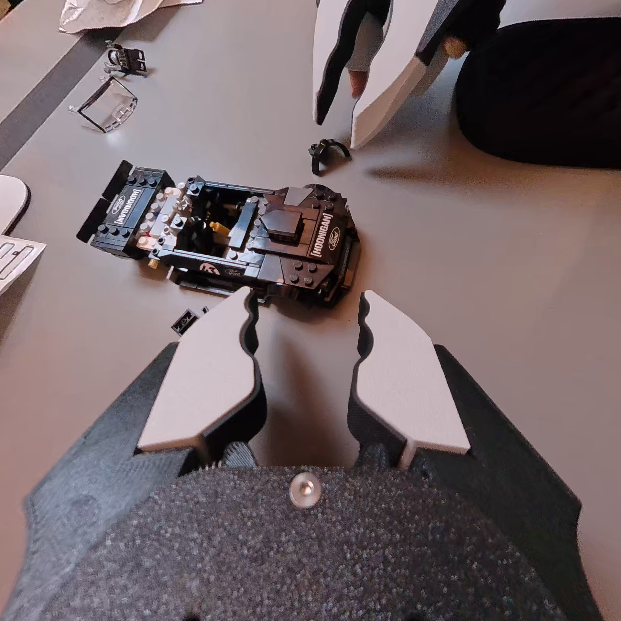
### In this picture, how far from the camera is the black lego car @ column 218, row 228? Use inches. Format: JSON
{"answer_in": 6.4}

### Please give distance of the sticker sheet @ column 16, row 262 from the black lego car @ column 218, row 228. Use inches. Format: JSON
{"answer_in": 6.3}

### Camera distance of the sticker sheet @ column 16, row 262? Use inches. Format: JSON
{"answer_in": 7.5}

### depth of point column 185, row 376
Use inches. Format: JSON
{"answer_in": 3.0}

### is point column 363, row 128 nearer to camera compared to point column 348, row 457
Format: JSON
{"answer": false}

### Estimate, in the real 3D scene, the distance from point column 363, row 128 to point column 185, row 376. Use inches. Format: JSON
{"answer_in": 7.0}

